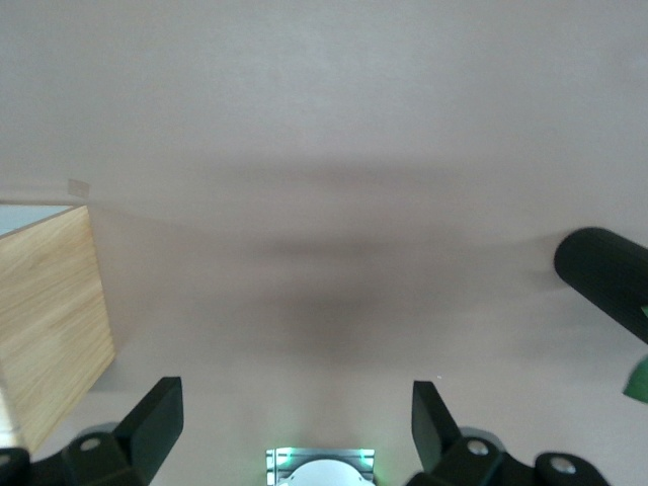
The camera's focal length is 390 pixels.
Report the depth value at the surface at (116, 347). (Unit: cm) Around 62.5 centimeters.
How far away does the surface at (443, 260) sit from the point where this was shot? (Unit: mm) Around 583 millimeters.
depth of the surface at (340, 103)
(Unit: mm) Around 508 millimeters.
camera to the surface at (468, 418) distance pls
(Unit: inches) Around 26.9 inches.
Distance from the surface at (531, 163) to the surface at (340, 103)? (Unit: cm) Around 27.5 centimeters.
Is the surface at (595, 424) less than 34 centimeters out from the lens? No.
